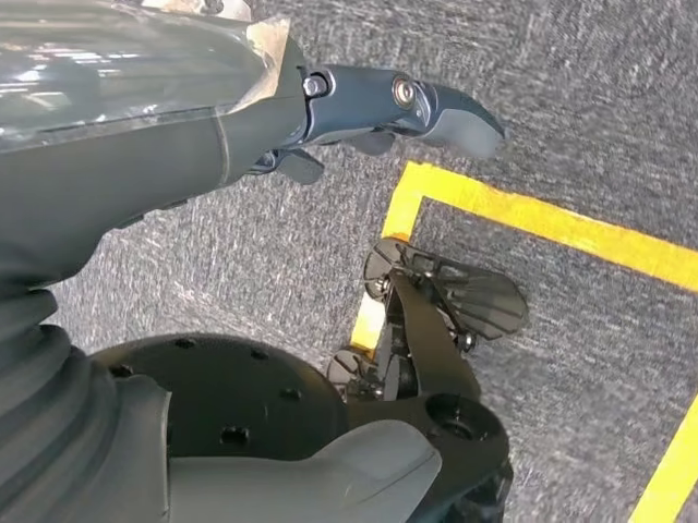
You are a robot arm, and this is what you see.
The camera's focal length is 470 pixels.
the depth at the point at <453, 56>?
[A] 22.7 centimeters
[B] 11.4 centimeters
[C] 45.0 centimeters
[C]
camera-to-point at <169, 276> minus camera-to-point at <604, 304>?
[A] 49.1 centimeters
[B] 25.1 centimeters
[B]
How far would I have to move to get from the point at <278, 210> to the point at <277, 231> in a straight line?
2.6 centimeters
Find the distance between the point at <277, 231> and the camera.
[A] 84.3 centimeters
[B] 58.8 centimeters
[B]
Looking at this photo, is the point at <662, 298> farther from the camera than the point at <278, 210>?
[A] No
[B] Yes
[A]
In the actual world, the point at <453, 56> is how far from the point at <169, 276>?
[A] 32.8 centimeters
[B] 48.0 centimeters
[B]
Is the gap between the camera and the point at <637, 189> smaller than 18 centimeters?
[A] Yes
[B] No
[B]
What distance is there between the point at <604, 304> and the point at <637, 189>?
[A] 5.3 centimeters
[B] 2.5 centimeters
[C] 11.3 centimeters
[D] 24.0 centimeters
[C]
